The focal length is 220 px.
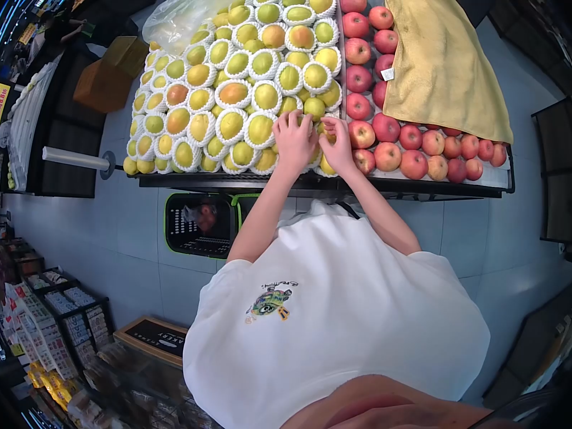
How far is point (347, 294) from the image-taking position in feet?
0.882

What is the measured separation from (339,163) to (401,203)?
5.973ft

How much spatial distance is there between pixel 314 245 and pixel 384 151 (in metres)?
0.339

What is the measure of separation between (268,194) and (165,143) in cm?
37.7

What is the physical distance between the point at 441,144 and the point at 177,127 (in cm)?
77.3

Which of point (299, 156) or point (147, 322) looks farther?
point (147, 322)

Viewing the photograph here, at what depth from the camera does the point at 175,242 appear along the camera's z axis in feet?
4.129

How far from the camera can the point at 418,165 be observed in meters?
0.522

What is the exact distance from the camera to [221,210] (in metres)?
1.643

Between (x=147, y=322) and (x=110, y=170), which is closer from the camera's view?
(x=110, y=170)

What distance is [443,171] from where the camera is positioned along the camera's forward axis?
1.707 feet

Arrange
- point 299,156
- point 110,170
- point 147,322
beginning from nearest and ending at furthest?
point 299,156
point 110,170
point 147,322

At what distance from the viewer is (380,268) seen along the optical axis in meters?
0.307

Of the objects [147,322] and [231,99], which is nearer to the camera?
[231,99]

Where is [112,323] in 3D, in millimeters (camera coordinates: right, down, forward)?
(-1924, 1276, 1664)

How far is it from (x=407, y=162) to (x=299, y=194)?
93.7 cm

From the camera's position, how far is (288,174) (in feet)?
1.580

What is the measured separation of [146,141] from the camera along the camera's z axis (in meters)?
0.567

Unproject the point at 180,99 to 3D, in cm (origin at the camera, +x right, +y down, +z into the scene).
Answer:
(-30.3, -32.7, 51.6)

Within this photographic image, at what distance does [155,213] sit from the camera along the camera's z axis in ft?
5.471

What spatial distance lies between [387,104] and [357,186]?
26.4cm

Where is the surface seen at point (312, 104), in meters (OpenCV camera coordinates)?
(0.070, -0.285, 0.520)

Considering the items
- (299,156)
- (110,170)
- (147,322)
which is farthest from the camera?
(147,322)
